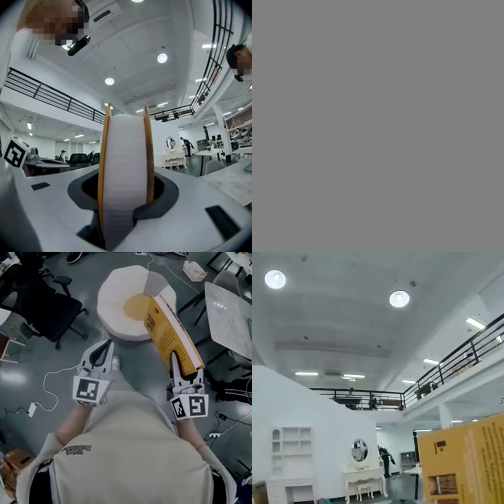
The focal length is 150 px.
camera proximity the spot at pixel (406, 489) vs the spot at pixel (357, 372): spot at pixel (406, 489)
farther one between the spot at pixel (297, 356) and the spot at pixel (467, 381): spot at pixel (297, 356)
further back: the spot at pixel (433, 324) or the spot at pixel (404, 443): spot at pixel (404, 443)
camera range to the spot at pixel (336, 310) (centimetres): 527
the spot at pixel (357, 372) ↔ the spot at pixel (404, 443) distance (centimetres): 462
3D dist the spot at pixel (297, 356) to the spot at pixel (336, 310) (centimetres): 308
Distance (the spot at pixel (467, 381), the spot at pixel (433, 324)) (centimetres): 243
